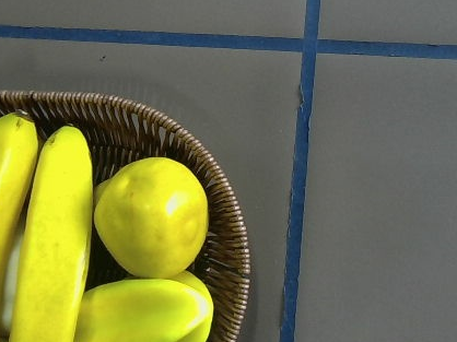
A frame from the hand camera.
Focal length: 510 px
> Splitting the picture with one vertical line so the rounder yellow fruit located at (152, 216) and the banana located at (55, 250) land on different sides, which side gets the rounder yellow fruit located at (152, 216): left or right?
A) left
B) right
B
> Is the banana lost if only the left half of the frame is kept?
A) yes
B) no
B
